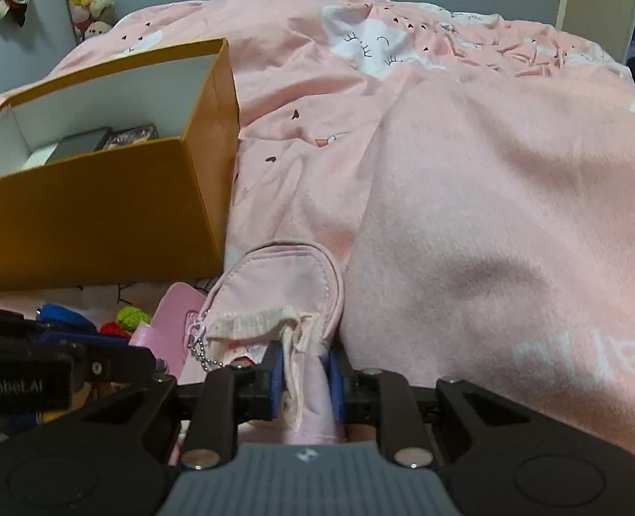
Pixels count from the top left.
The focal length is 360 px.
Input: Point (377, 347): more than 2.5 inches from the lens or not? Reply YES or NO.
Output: YES
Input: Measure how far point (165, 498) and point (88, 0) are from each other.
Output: 89.0 inches
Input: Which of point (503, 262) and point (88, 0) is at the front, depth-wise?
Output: point (503, 262)
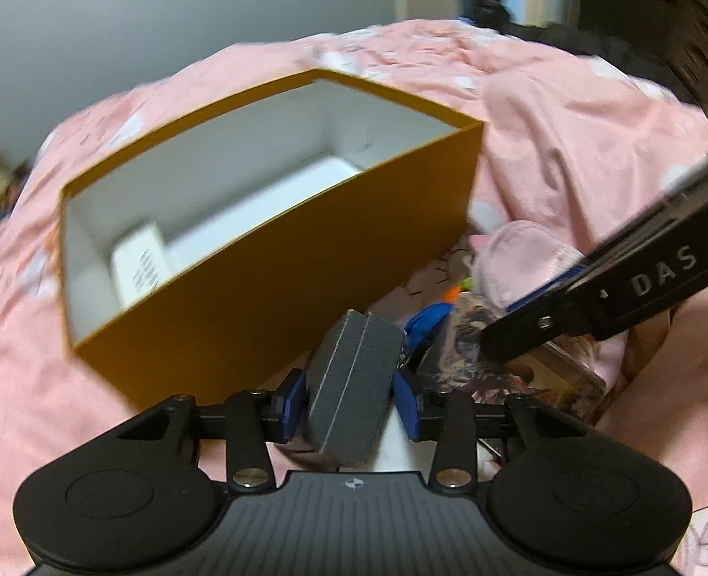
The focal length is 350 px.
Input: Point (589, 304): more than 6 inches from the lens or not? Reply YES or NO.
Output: NO
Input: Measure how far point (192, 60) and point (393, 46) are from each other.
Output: 50.8 inches
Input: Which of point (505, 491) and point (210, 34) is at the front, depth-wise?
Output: point (505, 491)
